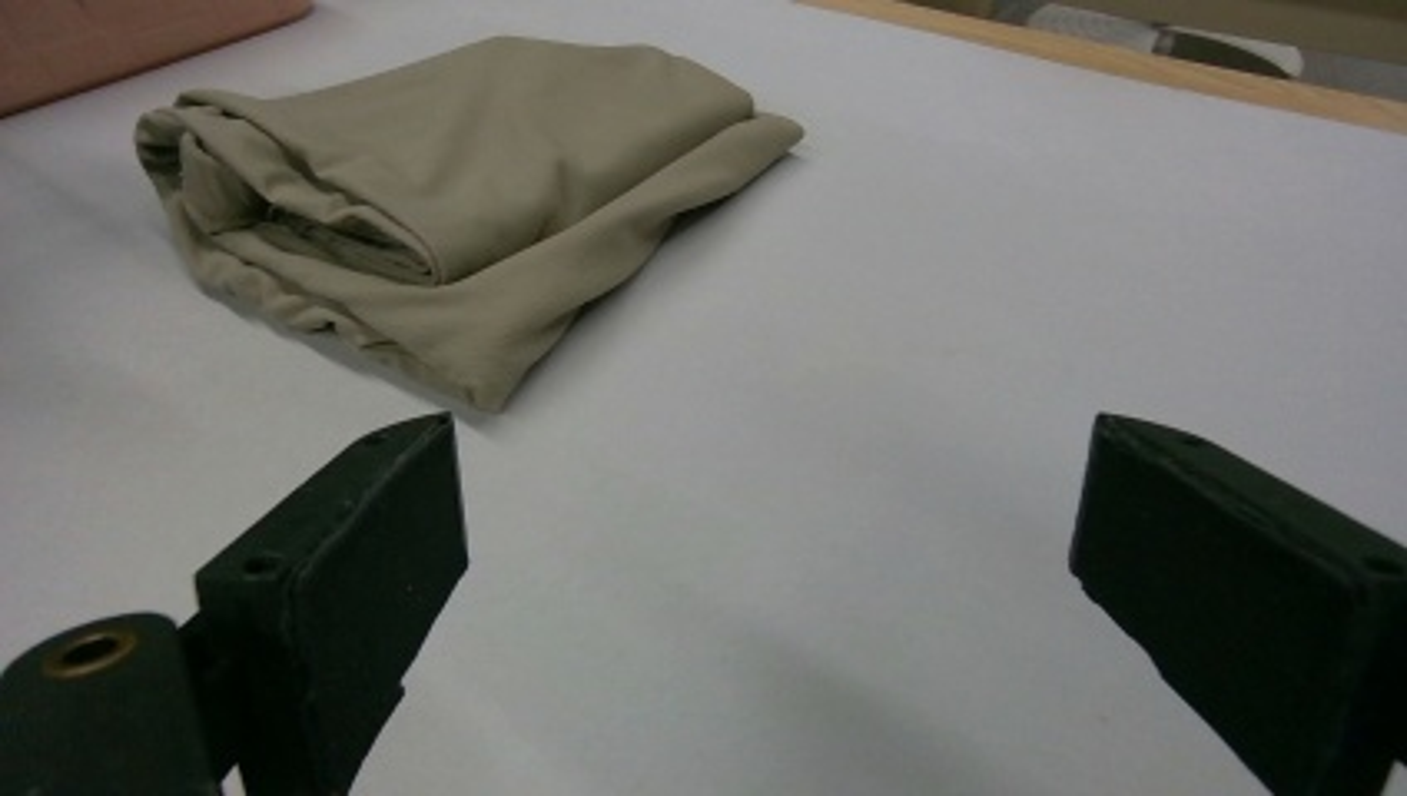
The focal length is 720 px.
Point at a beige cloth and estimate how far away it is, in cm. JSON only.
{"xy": [423, 203], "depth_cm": 20.1}
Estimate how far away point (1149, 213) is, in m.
0.252
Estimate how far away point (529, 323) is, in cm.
19.6
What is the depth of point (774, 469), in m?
0.178
